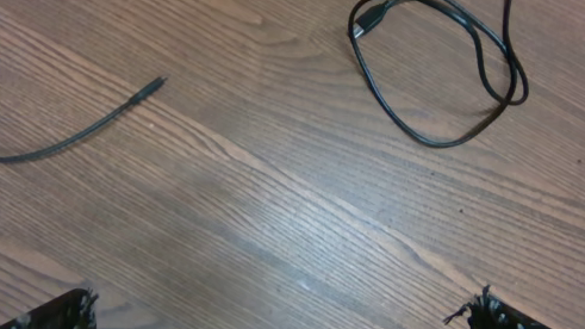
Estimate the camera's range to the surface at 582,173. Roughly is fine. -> Estimated at 39 centimeters.
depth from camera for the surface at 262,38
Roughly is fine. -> The surface at 262,38 sits about 38 centimeters away.
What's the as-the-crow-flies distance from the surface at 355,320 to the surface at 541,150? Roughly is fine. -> Around 25 centimeters, point to point.
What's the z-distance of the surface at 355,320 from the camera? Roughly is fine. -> Roughly 33 centimeters from the viewpoint.
